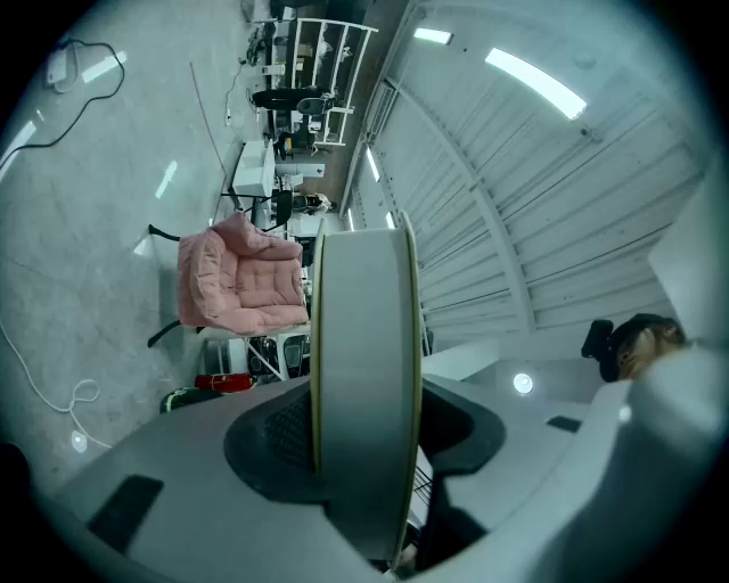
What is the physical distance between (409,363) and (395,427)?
31mm

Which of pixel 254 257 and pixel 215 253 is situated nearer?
pixel 215 253

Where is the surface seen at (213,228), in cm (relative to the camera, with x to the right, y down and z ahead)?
(-75.4, -31.2, 66.3)

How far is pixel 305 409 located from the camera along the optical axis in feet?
0.221

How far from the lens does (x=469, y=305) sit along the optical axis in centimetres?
225.9

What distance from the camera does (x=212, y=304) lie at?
2.130 feet

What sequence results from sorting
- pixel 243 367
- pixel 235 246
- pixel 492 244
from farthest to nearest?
pixel 492 244 > pixel 243 367 > pixel 235 246

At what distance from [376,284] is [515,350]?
7.324 ft

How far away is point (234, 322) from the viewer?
0.684m

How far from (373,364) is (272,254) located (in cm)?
134.6

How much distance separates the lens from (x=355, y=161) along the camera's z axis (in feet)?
14.908

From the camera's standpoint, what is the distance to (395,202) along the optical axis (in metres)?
3.898

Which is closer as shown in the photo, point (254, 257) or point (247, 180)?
point (254, 257)

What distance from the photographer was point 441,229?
2.635 m

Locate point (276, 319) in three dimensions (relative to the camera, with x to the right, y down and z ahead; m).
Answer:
(-0.597, 0.194, 1.073)

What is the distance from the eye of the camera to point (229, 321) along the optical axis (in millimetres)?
673

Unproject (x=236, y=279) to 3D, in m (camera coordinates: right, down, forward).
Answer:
(-0.864, -0.075, 0.996)

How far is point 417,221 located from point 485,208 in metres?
1.709

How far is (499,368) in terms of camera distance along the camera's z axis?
1.780 metres

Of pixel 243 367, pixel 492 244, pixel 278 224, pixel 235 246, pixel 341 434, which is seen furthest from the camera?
pixel 492 244

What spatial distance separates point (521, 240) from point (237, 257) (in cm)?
259.1

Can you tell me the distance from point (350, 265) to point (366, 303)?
1.8 cm

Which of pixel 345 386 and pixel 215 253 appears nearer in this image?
pixel 345 386
